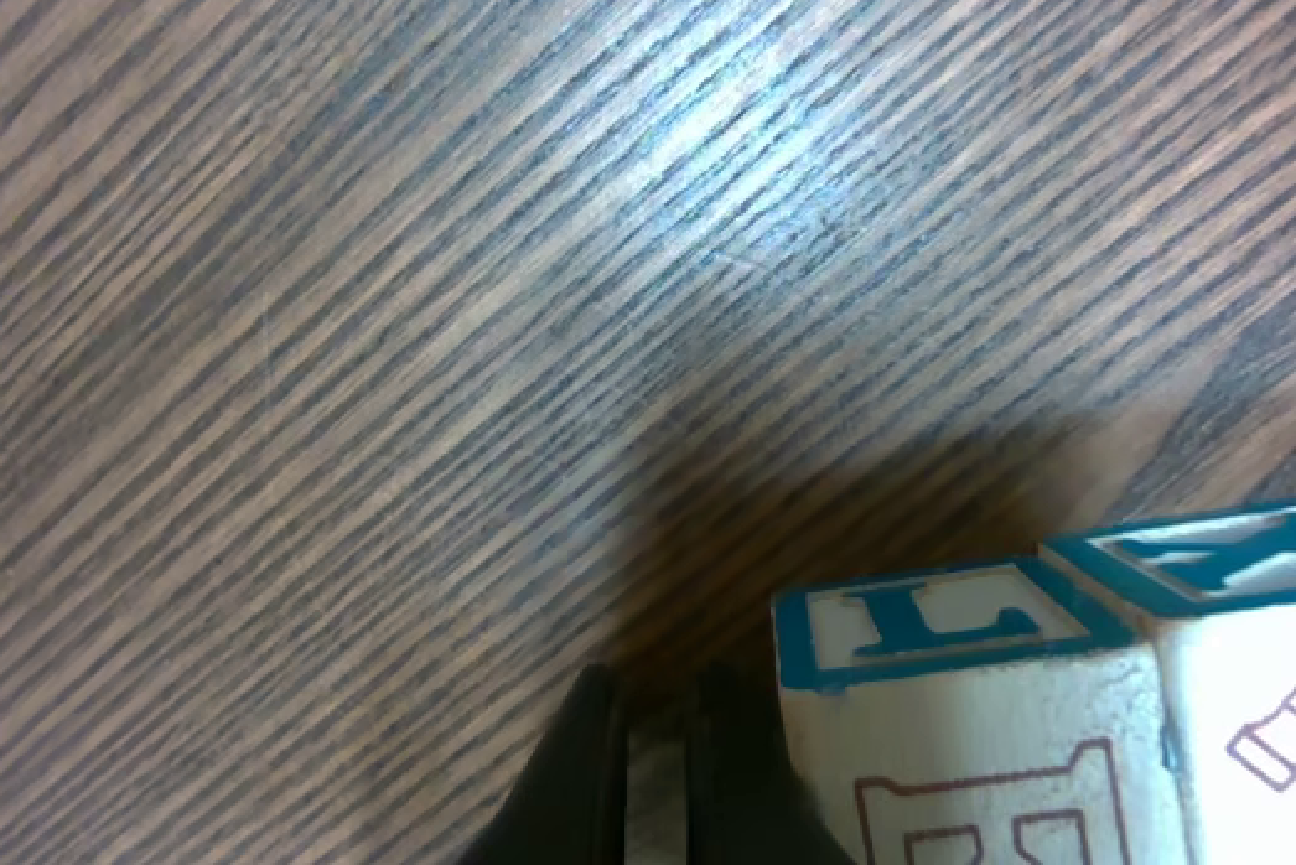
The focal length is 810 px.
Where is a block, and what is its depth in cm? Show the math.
Position in the image: (975, 712)
Edge pixels: (789, 741), (1159, 704)
Apparent span = √((1159 - 789)² + (741 - 704)²) = 372 px
Actual span ≈ 3.0 cm
Distance from the camera = focal length × actual span / apparent span = 810 × 3.0 / 372 = 6.5 cm
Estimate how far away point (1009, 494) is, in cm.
9.0
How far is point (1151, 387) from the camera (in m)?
0.087
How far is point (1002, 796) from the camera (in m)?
0.065
